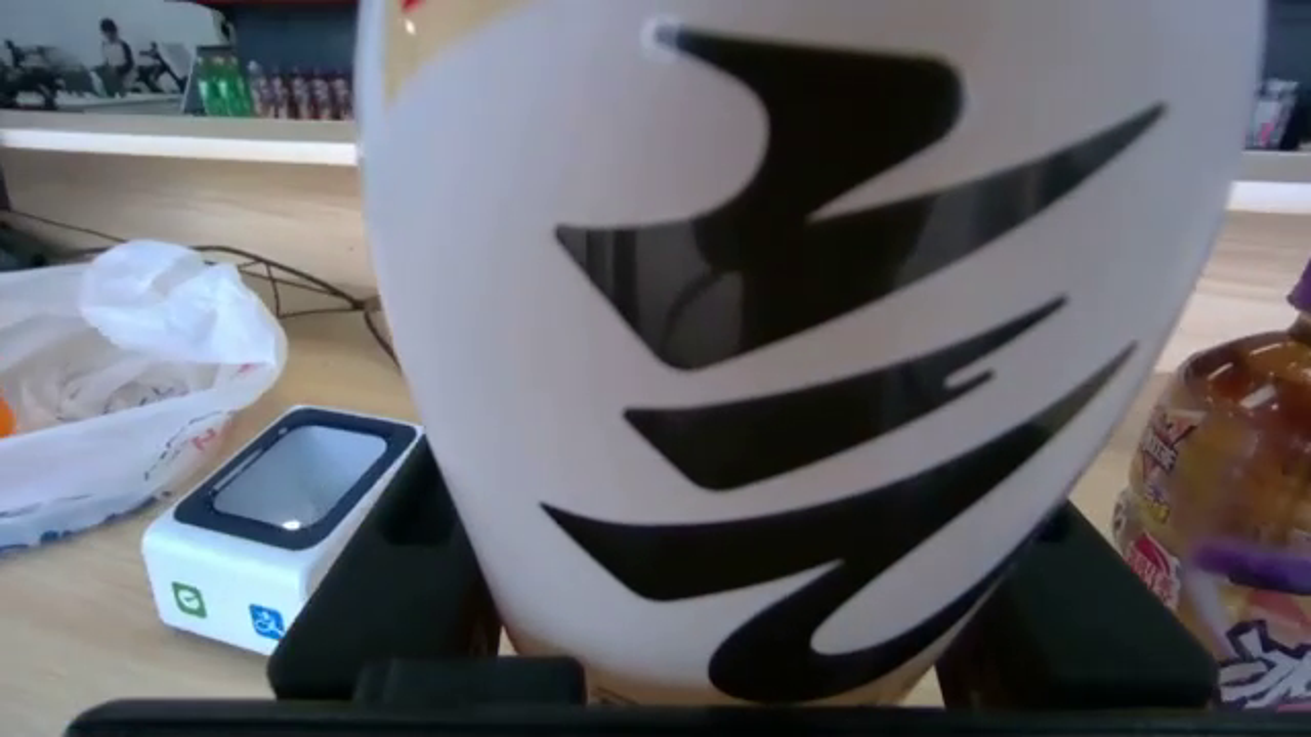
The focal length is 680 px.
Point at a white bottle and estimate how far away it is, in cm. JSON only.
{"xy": [797, 351], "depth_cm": 5.0}
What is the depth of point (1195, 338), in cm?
52.9
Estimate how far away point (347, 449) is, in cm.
35.3
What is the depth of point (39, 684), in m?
0.305
